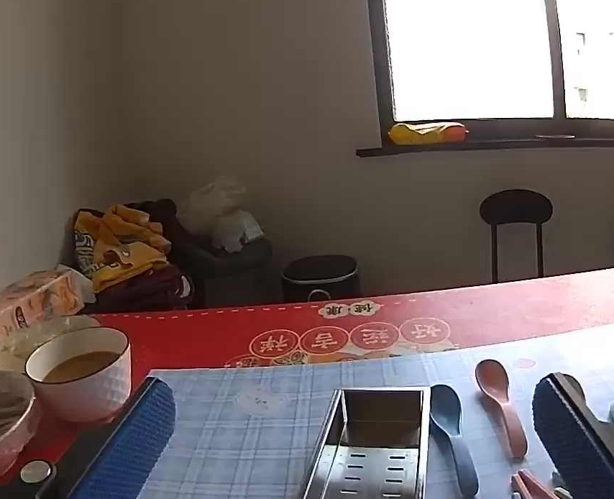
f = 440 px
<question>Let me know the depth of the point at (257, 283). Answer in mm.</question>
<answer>1447</answer>
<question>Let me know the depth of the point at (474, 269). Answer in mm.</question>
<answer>1459</answer>
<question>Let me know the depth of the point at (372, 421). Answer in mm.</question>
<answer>435</answer>
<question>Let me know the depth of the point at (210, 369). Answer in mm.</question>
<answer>583</answer>
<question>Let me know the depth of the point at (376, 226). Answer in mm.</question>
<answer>1445</answer>
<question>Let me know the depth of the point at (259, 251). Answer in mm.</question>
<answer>1302</answer>
